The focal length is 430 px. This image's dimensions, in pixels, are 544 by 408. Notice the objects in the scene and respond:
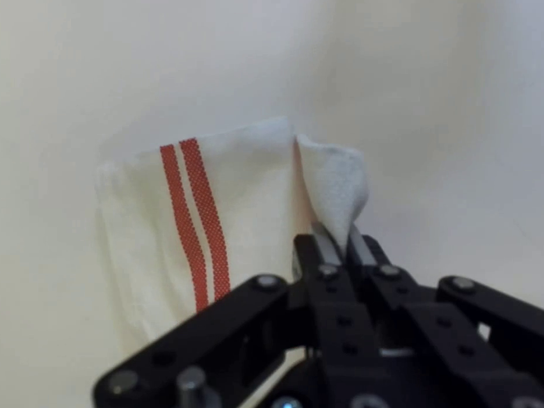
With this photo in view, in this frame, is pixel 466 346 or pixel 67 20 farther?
pixel 67 20

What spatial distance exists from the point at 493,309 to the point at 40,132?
298 mm

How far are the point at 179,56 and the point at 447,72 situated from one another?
0.160 meters

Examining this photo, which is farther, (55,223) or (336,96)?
(55,223)

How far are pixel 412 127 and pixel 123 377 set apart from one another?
210mm

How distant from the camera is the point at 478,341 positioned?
9.5 centimetres

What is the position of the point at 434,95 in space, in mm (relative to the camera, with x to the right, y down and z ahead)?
(90, -60, 241)

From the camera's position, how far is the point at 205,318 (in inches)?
4.07

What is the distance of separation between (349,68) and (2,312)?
30.6cm

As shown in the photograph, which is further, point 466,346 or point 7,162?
point 7,162

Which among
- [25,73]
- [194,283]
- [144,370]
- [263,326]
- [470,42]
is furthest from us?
[25,73]

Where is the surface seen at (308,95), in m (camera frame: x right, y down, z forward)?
(0.021, -0.065, 0.256)

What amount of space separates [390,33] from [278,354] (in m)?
0.195

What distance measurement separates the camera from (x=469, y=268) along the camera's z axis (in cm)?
24.3

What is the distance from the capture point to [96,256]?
295 millimetres

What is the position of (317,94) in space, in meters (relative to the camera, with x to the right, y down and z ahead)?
(0.027, -0.065, 0.255)

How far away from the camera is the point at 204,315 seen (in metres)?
0.105

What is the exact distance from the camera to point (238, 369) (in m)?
0.105

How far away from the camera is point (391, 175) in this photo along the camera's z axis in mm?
249

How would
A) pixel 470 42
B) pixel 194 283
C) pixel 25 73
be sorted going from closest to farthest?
pixel 470 42, pixel 194 283, pixel 25 73

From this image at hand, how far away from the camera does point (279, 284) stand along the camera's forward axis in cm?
12.0

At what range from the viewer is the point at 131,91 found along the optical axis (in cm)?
28.0

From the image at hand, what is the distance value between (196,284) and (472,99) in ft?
0.633
